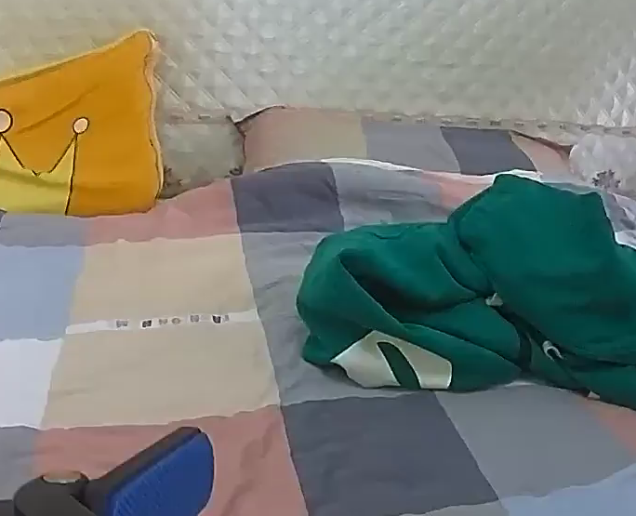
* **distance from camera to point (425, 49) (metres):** 1.47
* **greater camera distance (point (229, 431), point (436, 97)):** point (436, 97)
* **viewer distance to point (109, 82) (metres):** 1.28
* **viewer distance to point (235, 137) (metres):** 1.45
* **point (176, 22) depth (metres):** 1.38
